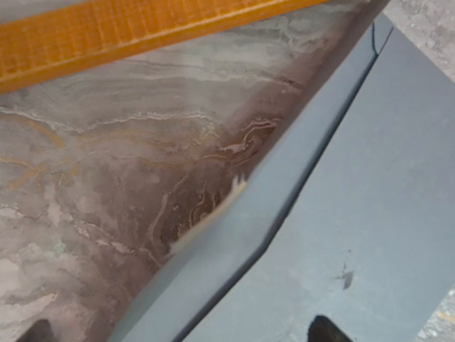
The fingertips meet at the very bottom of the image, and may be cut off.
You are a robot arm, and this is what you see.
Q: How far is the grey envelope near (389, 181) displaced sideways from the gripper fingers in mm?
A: 94 millimetres to the right
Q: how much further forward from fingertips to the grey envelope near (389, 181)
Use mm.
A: around 59 millimetres
